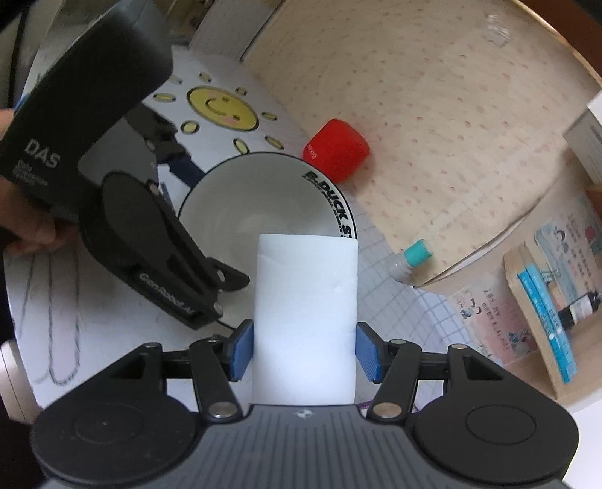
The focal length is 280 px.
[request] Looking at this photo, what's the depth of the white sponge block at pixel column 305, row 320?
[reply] 0.130 metres.
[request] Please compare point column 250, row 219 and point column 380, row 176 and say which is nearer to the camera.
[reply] Point column 250, row 219.
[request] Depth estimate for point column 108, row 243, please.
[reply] 0.085 metres.
